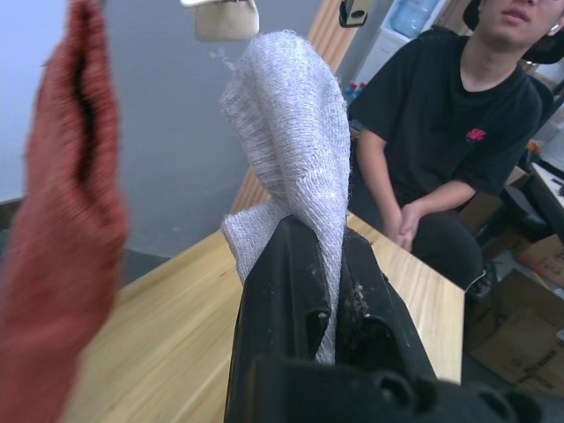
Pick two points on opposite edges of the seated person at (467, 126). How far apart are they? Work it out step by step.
True span ~ 44.6 cm
Edges: (364, 88), (524, 148)
Apparent span = sqrt((524 - 364)**2 + (148 - 88)**2) = 171 px
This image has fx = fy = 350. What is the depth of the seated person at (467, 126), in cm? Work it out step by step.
Depth = focal length * true span / apparent span = 350 * 44.6 / 171 = 91.3 cm
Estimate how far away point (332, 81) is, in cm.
9.7
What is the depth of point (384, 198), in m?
0.954
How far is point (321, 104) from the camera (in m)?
0.089
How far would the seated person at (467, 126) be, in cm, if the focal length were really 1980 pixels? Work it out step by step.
Depth = focal length * true span / apparent span = 1980 * 44.6 / 171 = 516.4 cm
